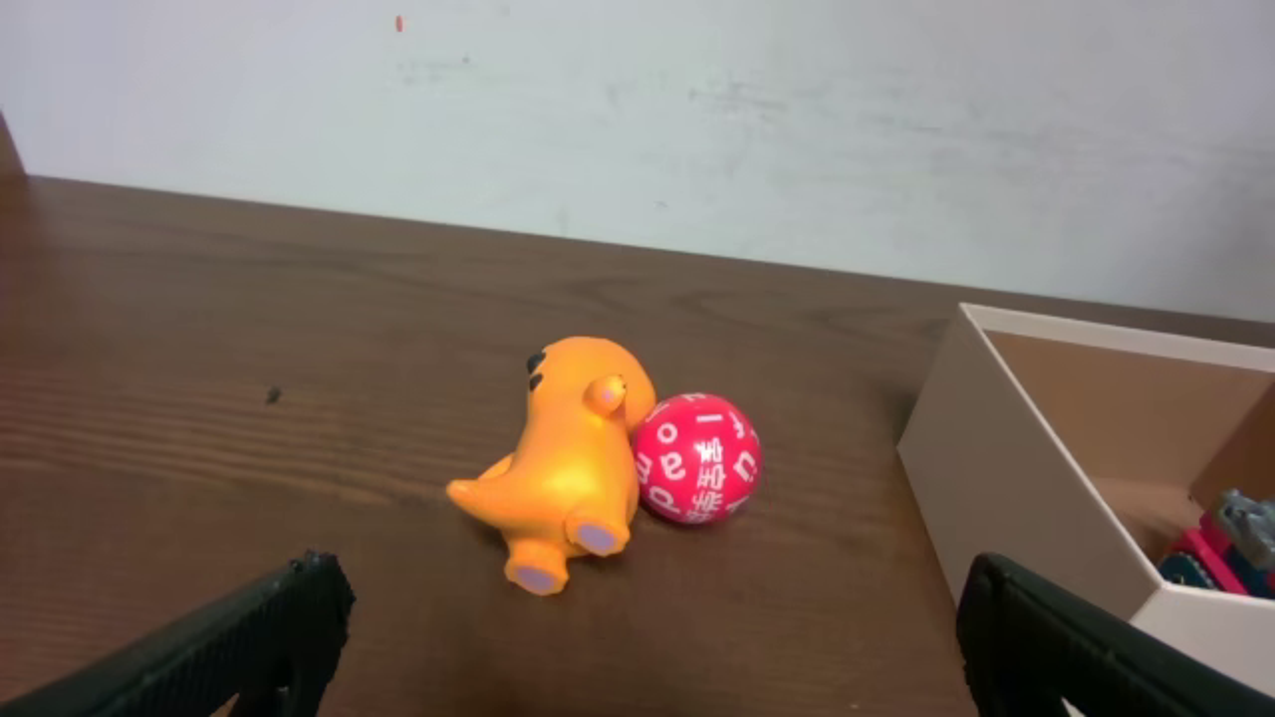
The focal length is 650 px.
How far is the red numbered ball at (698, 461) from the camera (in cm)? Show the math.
Real size ~ 6.0 cm
Edge pixels: (688, 395), (708, 523)
Size in pixels = sqrt((708 - 688)**2 + (523 - 395)**2) = 130 px
Distance = focal length * real size / size in pixels = 650 * 6.0 / 130 = 30.0 cm
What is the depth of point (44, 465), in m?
0.309
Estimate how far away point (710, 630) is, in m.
0.277
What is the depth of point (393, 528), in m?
0.303
